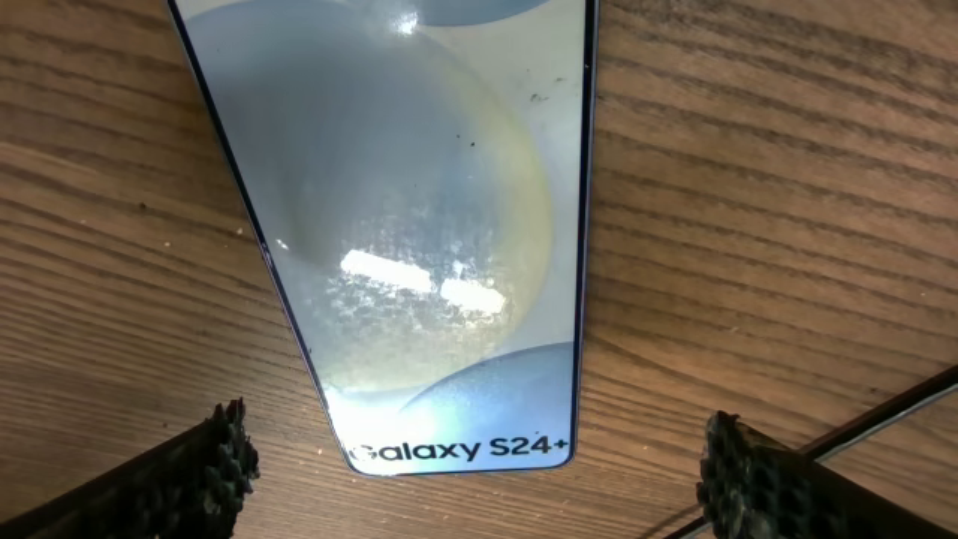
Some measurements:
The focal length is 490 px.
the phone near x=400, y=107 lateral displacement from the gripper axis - 0.6 in to the left
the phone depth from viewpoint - 3.8 in
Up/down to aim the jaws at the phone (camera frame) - Up
